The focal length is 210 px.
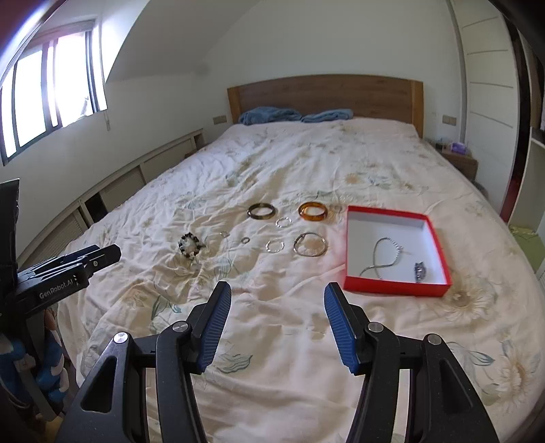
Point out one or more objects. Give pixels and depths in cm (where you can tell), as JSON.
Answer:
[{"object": "silver chain", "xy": [383, 257]}, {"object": "dark bangle", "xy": [261, 210]}, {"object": "wooden headboard", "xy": [324, 97], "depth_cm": 155.2}, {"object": "nightstand", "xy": [459, 159]}, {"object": "red box", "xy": [395, 288], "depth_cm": 29.7}, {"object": "beaded bracelet", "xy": [189, 244]}]

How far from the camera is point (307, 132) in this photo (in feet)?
4.14

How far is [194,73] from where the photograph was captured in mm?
1702

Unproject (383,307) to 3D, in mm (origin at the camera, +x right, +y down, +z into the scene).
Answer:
(170, 120, 292)

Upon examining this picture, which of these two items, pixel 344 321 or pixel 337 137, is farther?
pixel 337 137

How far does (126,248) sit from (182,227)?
19.5 cm

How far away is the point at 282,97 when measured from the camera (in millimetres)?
1661

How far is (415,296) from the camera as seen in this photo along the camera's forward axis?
0.29 metres

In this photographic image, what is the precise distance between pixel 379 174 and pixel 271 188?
40.1 cm

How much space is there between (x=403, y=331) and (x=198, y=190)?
80.5 cm

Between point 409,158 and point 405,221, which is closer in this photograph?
point 405,221

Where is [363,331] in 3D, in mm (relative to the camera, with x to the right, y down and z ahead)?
(34, 40, 73)

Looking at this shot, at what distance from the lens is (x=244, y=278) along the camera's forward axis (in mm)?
392

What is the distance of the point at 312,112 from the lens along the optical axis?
5.442ft

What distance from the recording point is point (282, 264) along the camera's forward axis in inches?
16.16

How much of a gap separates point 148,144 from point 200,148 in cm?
75.1

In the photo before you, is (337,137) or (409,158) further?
(337,137)

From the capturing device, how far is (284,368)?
0.796 ft
